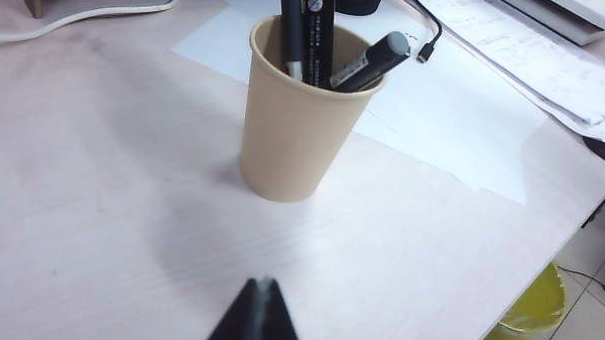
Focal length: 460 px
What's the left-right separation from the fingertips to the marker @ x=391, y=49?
4.4 centimetres right
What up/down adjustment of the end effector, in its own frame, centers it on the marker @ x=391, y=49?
0.6 centimetres up
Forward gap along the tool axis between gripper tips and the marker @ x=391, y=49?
12.4 centimetres
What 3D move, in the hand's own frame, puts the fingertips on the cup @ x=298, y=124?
0.3 centimetres right, then 3.4 centimetres down, then 12.6 centimetres forward
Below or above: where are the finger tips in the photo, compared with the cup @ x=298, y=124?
below
